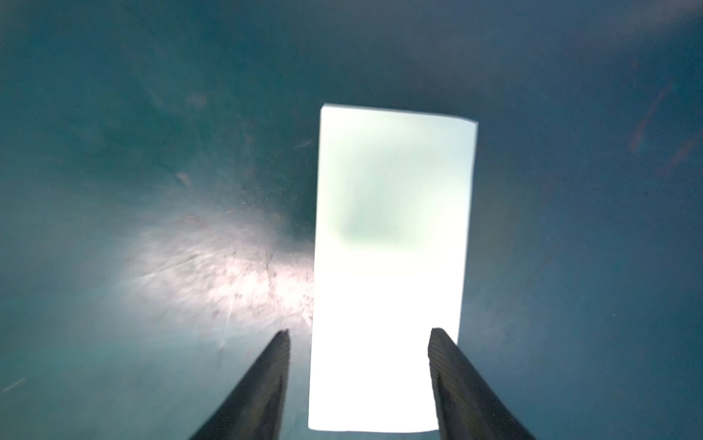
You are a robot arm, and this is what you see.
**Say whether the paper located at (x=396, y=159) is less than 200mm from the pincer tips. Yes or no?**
Yes.

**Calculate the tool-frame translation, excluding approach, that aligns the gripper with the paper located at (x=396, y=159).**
Right: 30mm; up: 41mm.

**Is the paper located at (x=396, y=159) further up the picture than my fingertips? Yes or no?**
Yes.

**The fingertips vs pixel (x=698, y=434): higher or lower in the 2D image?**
Higher.

